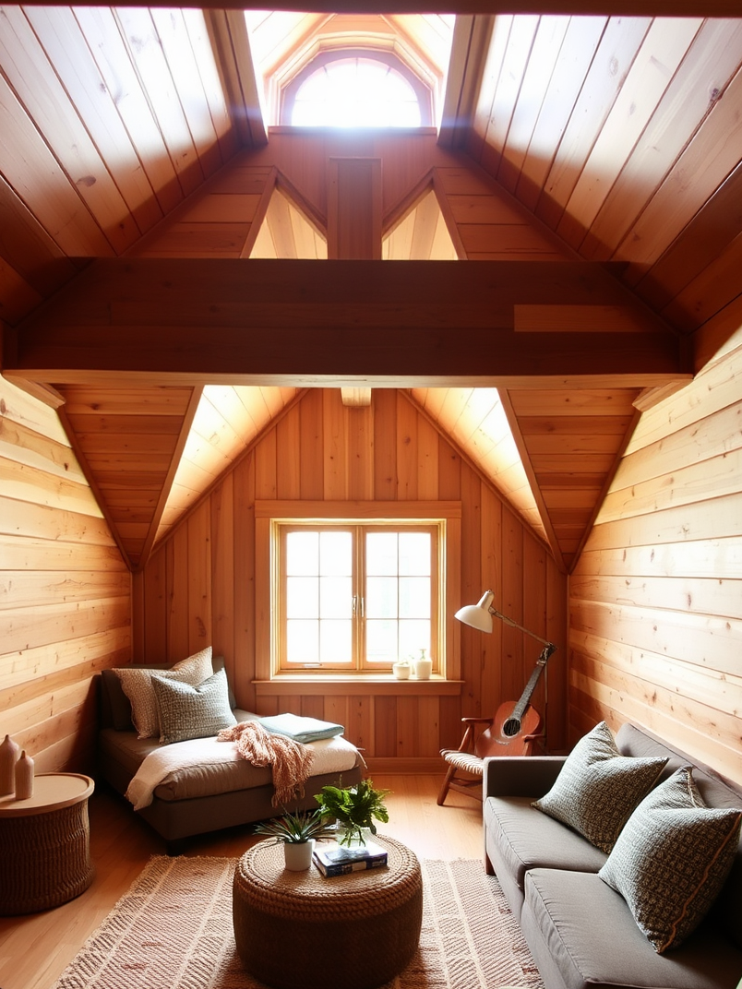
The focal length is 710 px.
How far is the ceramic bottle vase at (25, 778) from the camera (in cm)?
289.3
